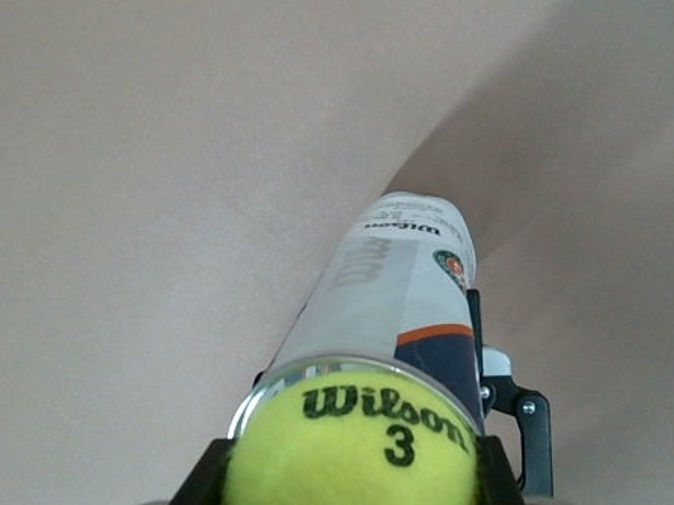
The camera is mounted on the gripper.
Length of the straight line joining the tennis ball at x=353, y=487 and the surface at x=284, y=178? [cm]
26.3 cm

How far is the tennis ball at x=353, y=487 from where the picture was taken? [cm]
12.1 cm

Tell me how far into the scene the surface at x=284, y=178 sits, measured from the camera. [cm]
36.3 cm

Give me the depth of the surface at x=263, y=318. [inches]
16.2 in

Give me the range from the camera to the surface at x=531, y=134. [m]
0.314 m

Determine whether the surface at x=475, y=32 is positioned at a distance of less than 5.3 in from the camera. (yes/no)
no

